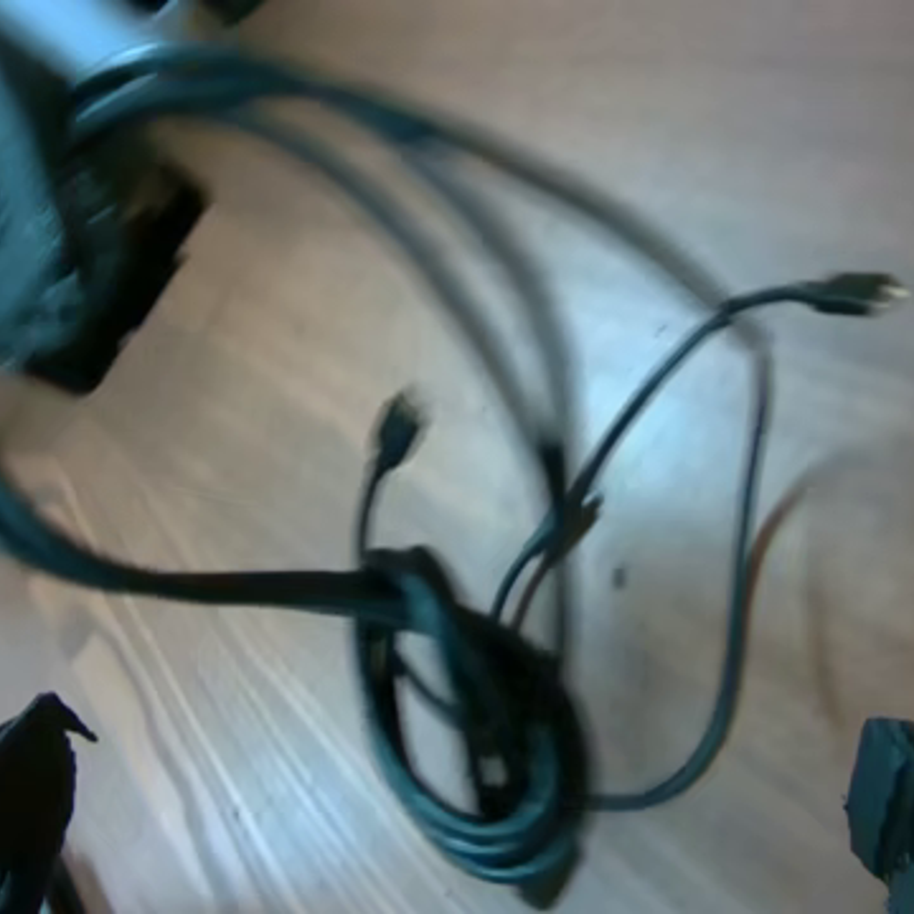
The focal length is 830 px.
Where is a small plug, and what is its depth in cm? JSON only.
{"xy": [851, 293], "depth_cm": 36.3}
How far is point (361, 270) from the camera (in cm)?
58.1
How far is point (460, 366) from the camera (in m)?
0.490
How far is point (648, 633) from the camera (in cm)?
36.6
